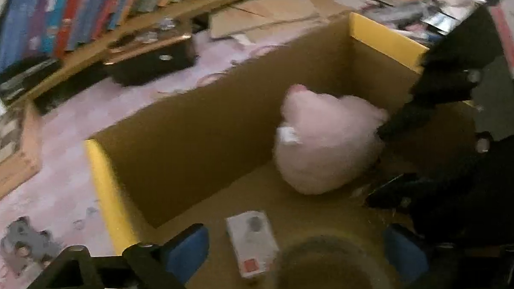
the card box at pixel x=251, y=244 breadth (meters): 0.032
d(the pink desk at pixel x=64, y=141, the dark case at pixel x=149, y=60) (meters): 0.164
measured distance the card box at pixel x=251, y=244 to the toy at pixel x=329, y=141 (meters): 0.094
